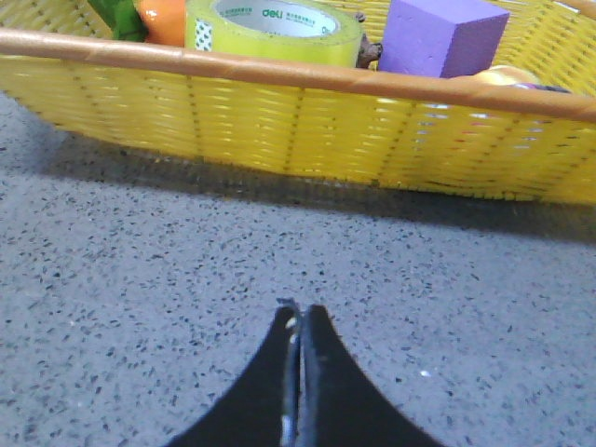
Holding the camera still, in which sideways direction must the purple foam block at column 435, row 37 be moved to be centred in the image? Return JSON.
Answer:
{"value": "left"}
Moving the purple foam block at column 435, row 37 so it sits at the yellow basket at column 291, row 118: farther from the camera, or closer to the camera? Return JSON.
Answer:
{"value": "closer"}
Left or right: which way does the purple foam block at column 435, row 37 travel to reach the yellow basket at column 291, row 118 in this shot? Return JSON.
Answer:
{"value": "left"}
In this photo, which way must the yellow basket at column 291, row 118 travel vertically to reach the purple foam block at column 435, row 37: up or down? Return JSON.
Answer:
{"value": "up"}
